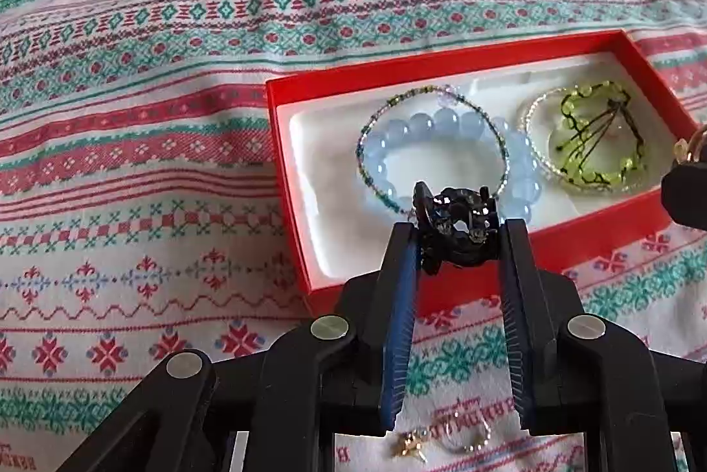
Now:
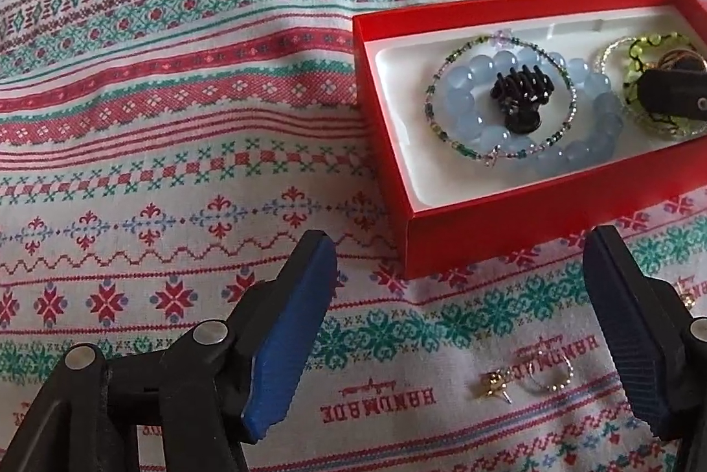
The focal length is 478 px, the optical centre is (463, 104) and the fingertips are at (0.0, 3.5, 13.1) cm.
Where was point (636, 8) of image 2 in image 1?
[569, 57]
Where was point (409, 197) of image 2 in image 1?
[309, 272]
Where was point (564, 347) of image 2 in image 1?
[482, 408]
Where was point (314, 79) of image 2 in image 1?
[240, 137]
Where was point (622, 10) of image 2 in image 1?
[554, 60]
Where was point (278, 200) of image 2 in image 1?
[199, 262]
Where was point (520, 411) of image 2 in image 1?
[436, 470]
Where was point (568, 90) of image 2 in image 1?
[497, 144]
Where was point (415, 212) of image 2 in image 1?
[313, 288]
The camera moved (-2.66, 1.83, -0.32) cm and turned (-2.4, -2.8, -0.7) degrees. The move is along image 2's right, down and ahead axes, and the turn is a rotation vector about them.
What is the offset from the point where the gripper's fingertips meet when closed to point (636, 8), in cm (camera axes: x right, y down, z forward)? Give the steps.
Same point in image 1: (569, 57)
Lens distortion: too large to triangulate
Depth ≈ 24.3 cm
Right of the camera ≈ 9.4 cm
Down from the camera ≈ -5.2 cm
Offset = (right, down, depth) - fingertips = (9.4, -5.2, 24.3) - (0.0, 3.5, 13.1) = (9.4, -8.7, 11.2) cm
Between the fingers? no
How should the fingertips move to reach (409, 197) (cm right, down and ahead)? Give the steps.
Same point in image 1: (309, 272)
Lens distortion: too large to triangulate
Depth ≈ 14.4 cm
Right of the camera = (x - centre x) * depth / focal length = (409 - 463) * 14.4 / 478 = -1.6 cm
Down from the camera = (y - centre y) * depth / focal length = (197 - 104) * 14.4 / 478 = 2.8 cm
Offset = (right, down, depth) - fingertips = (-1.6, 2.8, 14.4) - (0.0, 3.5, 13.1) = (-1.6, -0.7, 1.3) cm
Between the fingers? maybe
